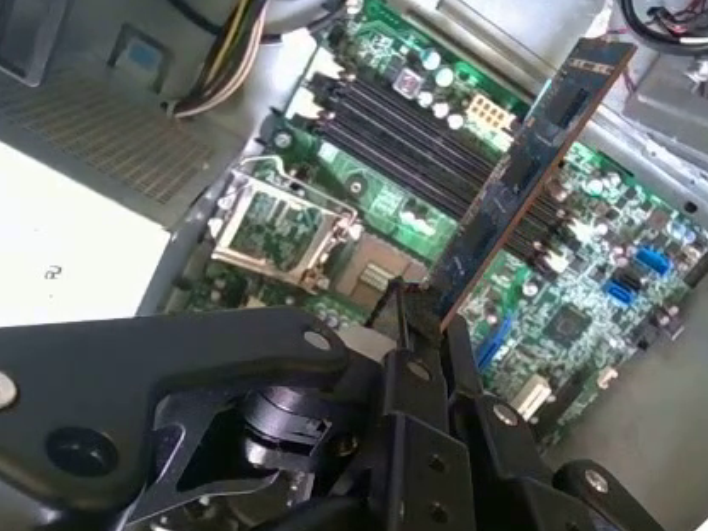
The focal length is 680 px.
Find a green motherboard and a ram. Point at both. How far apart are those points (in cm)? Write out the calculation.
Green motherboard: pixel (608, 242), depth ≈ 37.2 cm
Ram: pixel (528, 172), depth ≈ 14.6 cm
Gap across the image ≈ 9.1 cm
Depth gap = 37.2 − 14.6 = 22.6 cm
Total distance = √(gap across the image² + depth gap²) = √(9.1² + 22.6²) = 24.4 cm
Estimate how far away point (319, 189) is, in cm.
35.1
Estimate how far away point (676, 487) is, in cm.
33.2
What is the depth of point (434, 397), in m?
0.121
